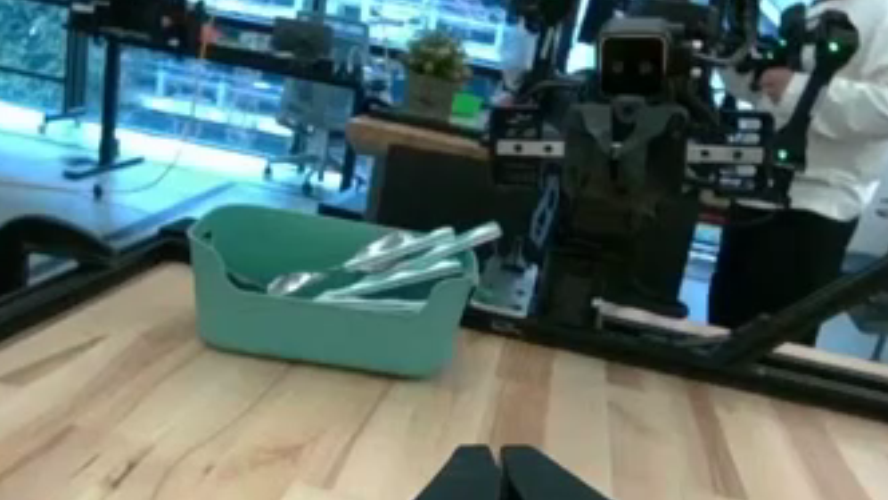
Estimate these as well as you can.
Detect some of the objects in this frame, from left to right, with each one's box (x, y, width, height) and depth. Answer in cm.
standing desk: [40, 3, 324, 187], 376.4 cm
green plastic basket: [190, 206, 289, 171], 69.6 cm
office chair: [262, 13, 107, 182], 381.2 cm
potted plant: [401, 29, 70, 91], 222.5 cm

